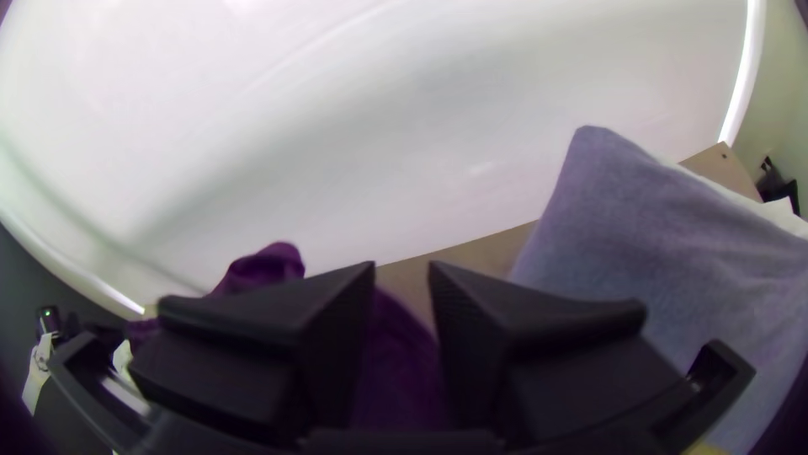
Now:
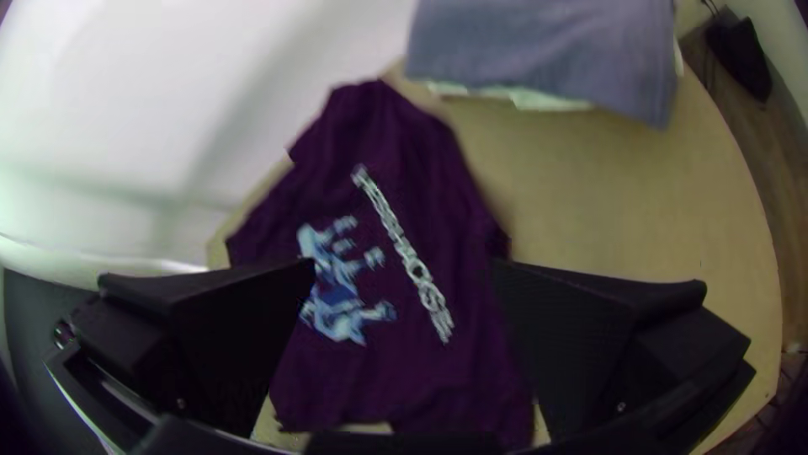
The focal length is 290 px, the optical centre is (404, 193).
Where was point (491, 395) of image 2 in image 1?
out of view
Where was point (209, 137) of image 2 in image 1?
[157, 215]
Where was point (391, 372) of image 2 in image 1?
out of view
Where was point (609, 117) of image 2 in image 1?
out of view
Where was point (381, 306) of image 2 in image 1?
out of view
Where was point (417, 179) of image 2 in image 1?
out of view
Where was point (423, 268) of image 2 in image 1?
out of view
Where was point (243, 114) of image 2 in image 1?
[201, 209]
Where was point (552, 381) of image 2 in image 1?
on the gripper
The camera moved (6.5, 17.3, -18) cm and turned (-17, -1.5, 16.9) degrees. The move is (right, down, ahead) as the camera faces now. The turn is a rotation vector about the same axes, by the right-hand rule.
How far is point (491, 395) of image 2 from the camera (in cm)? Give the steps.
Match in image 1: out of view, so can't triangulate
Depth by eye ≈ 26.8 cm
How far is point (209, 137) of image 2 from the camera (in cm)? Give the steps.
Match in image 1: (157, 215)
Lens distortion: too large to triangulate
Depth by eye ≈ 54.0 cm
